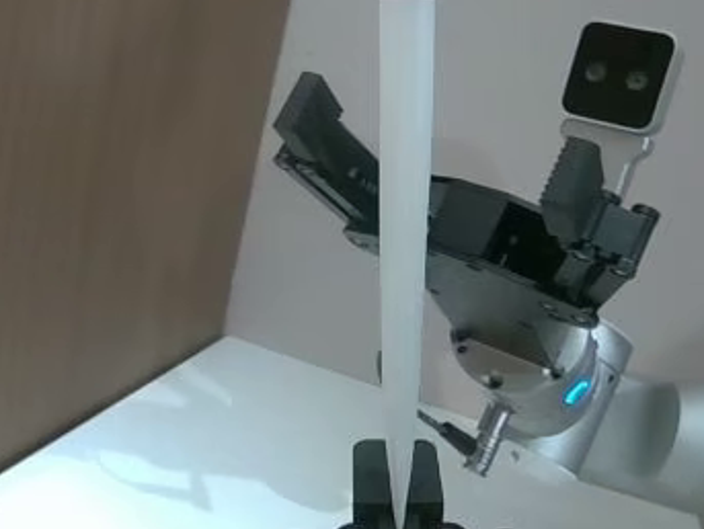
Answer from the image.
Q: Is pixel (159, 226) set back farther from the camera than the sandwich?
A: I don't see the sandwich anywhere in the frame.
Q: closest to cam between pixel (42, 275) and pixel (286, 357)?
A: Pixel (42, 275)
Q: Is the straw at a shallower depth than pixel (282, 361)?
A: Yes
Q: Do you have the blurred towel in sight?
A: No
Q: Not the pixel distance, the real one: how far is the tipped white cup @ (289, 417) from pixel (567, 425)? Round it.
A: There isn't a tipped white cup in this view.
